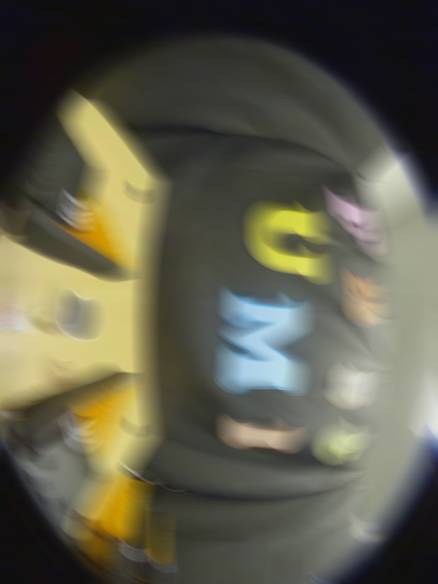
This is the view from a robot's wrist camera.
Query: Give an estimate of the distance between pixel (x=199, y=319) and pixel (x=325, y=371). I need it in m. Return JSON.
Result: {"result_m": 0.591}
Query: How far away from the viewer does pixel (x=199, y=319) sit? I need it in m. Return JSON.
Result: {"result_m": 0.693}
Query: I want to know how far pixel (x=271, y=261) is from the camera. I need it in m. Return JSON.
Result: {"result_m": 0.670}
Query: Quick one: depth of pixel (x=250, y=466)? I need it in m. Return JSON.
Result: {"result_m": 0.521}
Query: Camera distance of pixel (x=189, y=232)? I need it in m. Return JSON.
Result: {"result_m": 0.739}
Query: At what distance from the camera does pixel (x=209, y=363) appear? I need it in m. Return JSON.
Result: {"result_m": 0.669}
